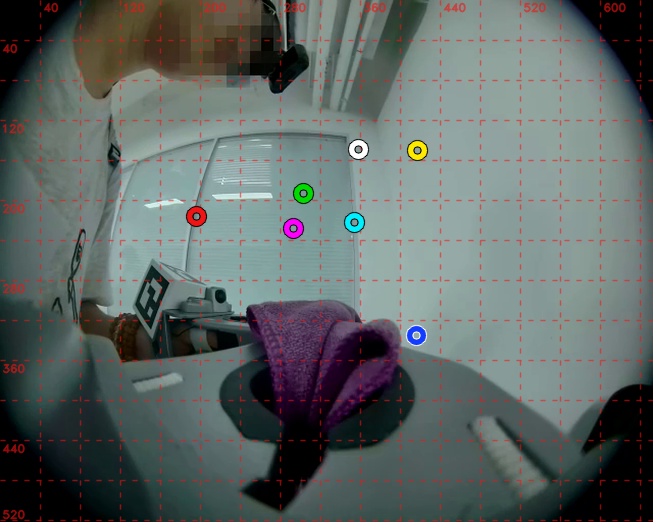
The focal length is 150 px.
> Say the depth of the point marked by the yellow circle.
28.6 inches.
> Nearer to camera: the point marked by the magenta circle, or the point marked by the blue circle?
The point marked by the blue circle.
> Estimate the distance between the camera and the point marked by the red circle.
37.6 inches.
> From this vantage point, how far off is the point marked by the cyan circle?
40.3 inches.
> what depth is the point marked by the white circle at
44.8 inches.
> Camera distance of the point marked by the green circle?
41.3 inches.
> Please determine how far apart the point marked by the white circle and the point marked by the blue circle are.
56.8 inches.
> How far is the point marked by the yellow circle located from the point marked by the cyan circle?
24.1 inches.
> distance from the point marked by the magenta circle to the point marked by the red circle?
30.9 inches.
